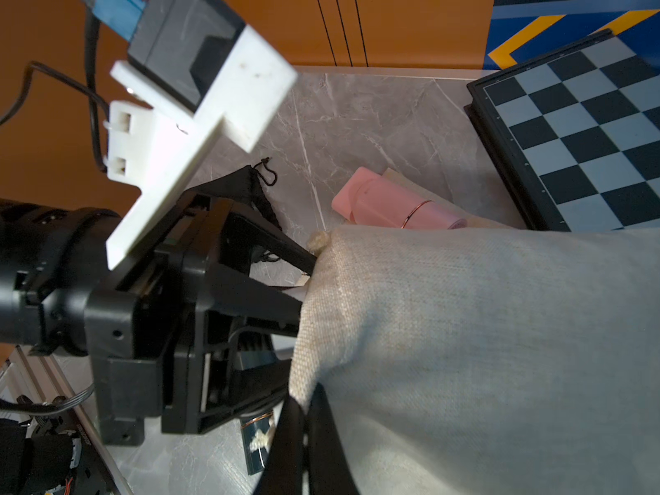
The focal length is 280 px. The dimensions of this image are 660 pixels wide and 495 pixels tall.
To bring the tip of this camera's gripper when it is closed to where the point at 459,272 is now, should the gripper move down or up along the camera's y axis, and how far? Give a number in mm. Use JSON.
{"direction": "up", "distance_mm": 39}

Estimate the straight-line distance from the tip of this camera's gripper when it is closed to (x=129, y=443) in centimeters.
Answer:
6.8

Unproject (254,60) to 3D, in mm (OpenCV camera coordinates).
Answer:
(-23, -53, 82)

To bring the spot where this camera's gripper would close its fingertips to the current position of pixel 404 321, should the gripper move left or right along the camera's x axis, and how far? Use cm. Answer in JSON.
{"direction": "right", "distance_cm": 3.5}

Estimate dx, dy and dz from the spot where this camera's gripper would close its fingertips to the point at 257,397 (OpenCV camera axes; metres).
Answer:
(-0.024, 0.013, 0.025)

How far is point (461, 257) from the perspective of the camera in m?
0.124

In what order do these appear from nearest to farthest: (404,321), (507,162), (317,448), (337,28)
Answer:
(317,448), (404,321), (507,162), (337,28)

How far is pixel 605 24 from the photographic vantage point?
14.28 inches

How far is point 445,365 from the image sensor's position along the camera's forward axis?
111 mm

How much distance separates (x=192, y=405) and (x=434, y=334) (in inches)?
3.68

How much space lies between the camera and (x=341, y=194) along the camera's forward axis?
382 mm

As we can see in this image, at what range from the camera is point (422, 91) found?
46.0 cm

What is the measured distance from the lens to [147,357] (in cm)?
8.7

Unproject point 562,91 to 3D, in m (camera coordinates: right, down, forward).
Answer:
(0.269, -0.170, 0.346)

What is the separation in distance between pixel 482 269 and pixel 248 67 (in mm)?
115

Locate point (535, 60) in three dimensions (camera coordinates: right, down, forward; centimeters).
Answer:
(26.0, -22.2, 37.3)

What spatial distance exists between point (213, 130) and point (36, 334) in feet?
0.318

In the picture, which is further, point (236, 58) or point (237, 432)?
point (237, 432)

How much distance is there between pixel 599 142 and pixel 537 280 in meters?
0.282

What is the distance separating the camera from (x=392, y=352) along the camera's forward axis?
4.06 inches

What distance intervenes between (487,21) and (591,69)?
14.8 cm

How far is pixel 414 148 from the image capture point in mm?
422

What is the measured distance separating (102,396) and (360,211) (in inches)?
11.43

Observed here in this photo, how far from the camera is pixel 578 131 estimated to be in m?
0.322

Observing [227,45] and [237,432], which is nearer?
[227,45]

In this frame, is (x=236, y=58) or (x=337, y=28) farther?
(x=337, y=28)

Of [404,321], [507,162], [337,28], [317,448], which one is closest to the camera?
[317,448]
